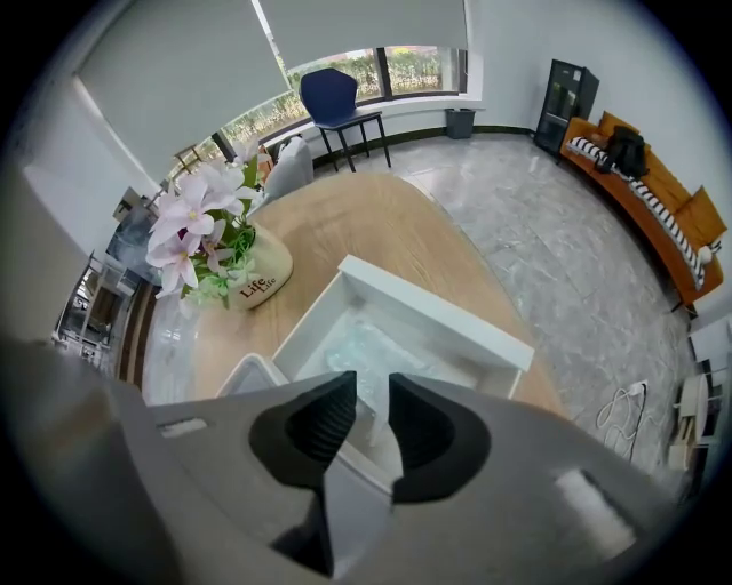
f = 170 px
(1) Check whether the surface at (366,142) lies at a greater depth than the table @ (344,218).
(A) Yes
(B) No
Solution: A
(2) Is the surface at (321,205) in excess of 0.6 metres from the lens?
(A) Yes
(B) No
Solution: B
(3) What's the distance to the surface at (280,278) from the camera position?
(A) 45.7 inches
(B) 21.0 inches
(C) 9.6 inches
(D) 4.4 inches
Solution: C
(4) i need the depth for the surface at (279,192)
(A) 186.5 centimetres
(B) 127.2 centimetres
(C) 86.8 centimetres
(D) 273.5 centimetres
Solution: C
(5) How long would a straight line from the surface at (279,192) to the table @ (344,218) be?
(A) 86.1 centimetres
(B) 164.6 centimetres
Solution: A
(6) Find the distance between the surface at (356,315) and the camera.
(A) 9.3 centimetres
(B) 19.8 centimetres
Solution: B
